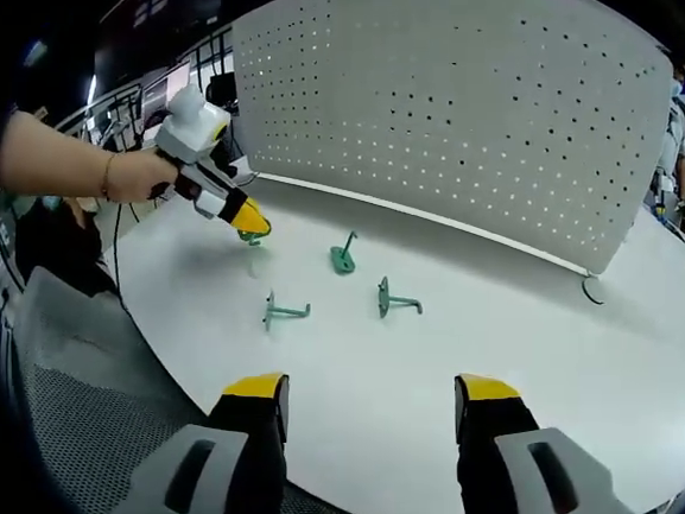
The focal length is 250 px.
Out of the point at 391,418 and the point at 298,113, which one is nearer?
the point at 391,418

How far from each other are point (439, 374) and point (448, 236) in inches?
8.00

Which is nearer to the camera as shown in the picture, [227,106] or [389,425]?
[389,425]

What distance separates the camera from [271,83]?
1.187ft

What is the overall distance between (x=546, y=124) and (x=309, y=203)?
375 millimetres

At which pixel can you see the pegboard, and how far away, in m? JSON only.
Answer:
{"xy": [473, 122], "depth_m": 0.243}

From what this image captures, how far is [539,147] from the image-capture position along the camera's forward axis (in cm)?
20.8

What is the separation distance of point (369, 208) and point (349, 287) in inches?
6.60

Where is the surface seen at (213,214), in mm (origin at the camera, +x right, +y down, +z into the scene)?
(-146, -48, 253)

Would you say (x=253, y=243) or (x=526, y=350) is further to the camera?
(x=253, y=243)

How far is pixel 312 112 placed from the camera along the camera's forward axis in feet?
1.172

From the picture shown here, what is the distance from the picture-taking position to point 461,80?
0.710 feet

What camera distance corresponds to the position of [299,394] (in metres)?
0.187

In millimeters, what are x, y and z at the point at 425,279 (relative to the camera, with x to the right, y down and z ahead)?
(94, 26, 274)

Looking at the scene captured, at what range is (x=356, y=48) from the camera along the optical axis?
253 mm

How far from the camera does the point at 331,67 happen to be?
0.290 meters

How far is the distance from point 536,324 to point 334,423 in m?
0.231

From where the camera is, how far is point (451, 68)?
0.698 feet
